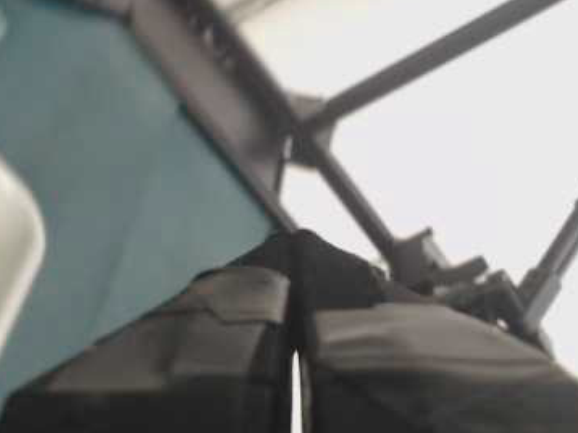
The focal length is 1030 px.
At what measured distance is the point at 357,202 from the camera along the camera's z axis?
3.507 ft

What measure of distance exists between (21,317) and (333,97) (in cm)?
51.8

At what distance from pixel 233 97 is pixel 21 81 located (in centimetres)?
31.9

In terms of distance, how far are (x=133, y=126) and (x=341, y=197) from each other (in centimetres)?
36.2

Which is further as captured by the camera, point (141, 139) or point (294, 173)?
point (294, 173)

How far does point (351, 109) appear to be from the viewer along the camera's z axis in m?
1.009

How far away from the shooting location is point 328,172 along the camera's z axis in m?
1.044

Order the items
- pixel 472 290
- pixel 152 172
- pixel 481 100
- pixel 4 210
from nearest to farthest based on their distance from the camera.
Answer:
pixel 4 210
pixel 152 172
pixel 472 290
pixel 481 100

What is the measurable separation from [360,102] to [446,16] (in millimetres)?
572

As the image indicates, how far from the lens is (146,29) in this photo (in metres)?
0.827

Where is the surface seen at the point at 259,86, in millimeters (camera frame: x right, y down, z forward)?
(-29, -126, 998)

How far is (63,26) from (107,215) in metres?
0.147

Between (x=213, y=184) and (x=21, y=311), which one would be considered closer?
(x=21, y=311)

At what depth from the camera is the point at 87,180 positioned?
67.4cm

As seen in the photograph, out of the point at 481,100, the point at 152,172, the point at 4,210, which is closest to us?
the point at 4,210

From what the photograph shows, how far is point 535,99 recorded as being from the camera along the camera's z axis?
1.552 metres

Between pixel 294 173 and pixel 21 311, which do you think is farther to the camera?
pixel 294 173

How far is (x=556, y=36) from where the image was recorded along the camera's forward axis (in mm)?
1494

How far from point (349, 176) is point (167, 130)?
0.316 m

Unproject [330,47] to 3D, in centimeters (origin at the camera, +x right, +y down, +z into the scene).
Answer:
(6.2, -25.6, 155.5)

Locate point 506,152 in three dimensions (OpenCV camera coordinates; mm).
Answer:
(340, -100, 1604)

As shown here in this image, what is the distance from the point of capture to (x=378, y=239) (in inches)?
43.01

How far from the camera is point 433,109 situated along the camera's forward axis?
5.147 feet
